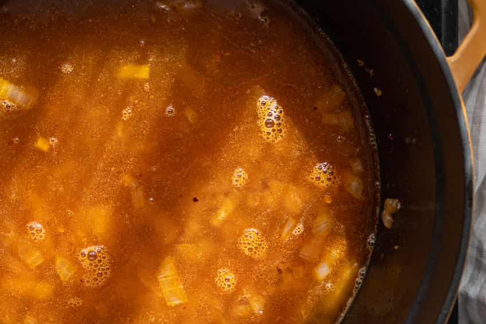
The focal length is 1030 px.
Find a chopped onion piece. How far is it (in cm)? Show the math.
Pixel: (171, 283)
Opposite edges: (163, 260), (177, 304)
Size in pixels = √((177 − 163)² + (304 − 260)²) = 46 px
Real size ≈ 2.2 cm
Depth = focal length × real size ÷ size in pixels = 1030 × 2.2 ÷ 46 = 49.3 cm
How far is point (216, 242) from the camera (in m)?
0.485
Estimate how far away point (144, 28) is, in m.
0.482
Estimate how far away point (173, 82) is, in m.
0.482
